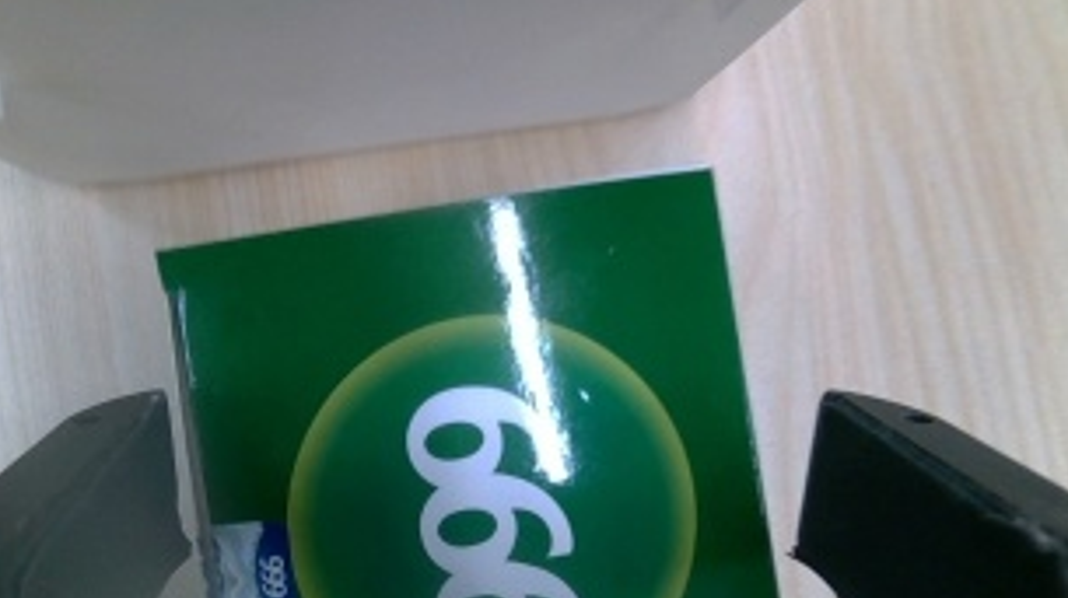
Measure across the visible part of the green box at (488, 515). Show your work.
Actual size ≈ 7.5 cm
Edges: (210, 559), (753, 474)
Apparent size = √((753 - 210)² + (559 - 474)²) = 550 px
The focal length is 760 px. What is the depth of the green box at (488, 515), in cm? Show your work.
Depth = focal length · actual size / apparent size = 760 · 7.5 / 550 = 10.4 cm
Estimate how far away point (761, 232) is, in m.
0.182
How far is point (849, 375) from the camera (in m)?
0.182
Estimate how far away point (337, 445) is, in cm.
10.2
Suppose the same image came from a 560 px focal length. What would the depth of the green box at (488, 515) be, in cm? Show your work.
Depth = focal length · actual size / apparent size = 560 · 7.5 / 550 = 7.6 cm
